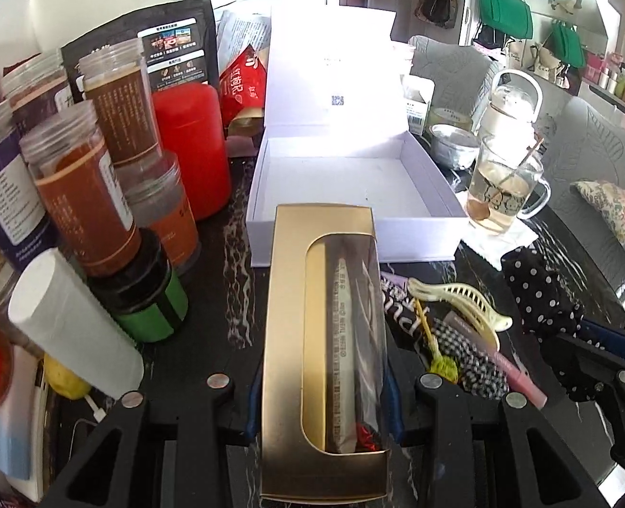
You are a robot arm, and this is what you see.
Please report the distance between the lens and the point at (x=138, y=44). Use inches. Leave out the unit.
6.2
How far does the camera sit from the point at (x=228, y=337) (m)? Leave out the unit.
0.241
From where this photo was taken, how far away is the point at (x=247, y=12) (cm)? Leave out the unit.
45.4
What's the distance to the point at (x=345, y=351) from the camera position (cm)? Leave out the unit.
8.3
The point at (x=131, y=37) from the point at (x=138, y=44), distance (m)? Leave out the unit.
0.161
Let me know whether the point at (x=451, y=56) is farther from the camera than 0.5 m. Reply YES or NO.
YES
